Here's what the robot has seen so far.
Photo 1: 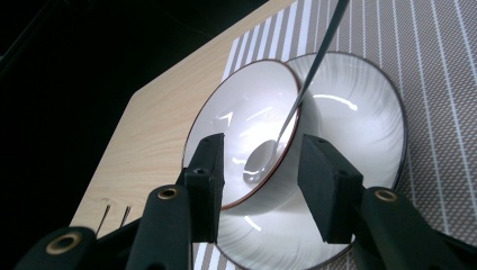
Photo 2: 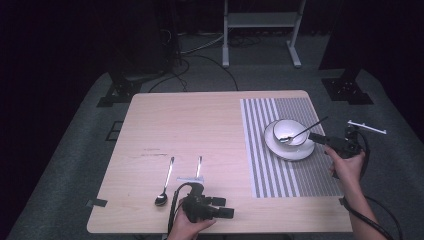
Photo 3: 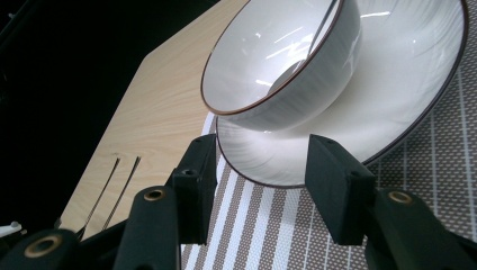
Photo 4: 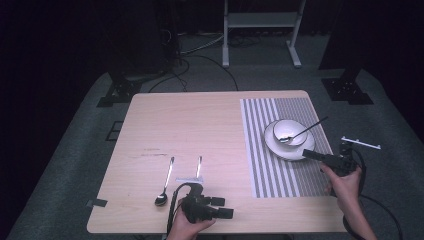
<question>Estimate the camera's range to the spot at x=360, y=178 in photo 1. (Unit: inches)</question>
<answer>about 2.7 inches</answer>
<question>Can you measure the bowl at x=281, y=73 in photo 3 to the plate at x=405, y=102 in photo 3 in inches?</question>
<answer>about 3.8 inches</answer>
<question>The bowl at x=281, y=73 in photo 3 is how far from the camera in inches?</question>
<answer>about 8.2 inches</answer>
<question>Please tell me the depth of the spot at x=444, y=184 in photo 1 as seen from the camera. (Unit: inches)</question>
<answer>about 5.4 inches</answer>
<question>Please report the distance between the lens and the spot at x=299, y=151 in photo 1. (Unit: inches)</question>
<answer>about 5.3 inches</answer>
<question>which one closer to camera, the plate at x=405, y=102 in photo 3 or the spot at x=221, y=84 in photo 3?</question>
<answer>the plate at x=405, y=102 in photo 3</answer>
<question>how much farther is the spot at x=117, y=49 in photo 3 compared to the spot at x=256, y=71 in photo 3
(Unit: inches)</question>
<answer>about 41.1 inches</answer>
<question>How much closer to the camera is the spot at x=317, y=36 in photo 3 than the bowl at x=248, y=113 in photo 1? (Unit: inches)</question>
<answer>1.4 inches</answer>
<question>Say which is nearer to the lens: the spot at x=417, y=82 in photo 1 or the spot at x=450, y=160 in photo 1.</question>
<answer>the spot at x=450, y=160 in photo 1</answer>
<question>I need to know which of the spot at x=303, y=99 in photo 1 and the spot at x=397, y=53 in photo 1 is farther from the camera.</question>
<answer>the spot at x=397, y=53 in photo 1</answer>
